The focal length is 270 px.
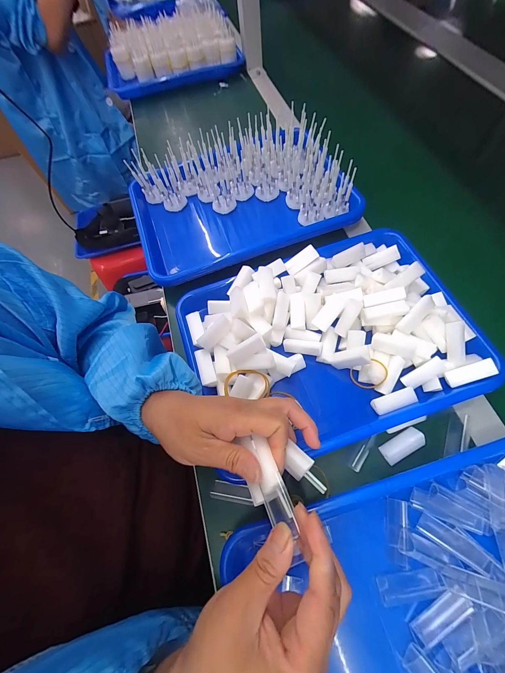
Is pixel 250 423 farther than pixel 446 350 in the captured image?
No

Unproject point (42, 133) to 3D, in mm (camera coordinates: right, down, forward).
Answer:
(-619, -594, 830)

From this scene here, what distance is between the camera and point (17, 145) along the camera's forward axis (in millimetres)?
1193

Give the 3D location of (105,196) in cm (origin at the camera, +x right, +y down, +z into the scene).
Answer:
(-54.0, -51.0, 102.1)

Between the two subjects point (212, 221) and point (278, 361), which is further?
point (212, 221)

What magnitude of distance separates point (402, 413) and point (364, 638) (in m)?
0.20

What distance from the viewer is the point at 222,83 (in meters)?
0.62

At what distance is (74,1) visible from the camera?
73.3 cm

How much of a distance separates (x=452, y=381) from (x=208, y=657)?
31.5 cm

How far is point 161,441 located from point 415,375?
0.27 meters

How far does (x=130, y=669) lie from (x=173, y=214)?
521mm

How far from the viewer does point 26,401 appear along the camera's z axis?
178 millimetres

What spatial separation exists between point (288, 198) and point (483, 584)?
1.631ft

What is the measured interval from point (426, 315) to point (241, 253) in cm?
24.2

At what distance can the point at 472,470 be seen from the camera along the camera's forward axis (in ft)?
0.84

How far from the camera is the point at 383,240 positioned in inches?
14.81

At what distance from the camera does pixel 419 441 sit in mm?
272

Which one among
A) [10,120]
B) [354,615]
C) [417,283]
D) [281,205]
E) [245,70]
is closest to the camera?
[354,615]

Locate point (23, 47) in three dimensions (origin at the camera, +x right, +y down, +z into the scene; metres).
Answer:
(-0.524, -0.659, 0.656)

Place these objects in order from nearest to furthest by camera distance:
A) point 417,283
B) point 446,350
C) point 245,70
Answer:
point 446,350 → point 417,283 → point 245,70

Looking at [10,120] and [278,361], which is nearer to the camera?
[278,361]

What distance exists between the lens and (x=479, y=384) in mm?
276

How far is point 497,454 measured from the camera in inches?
9.70
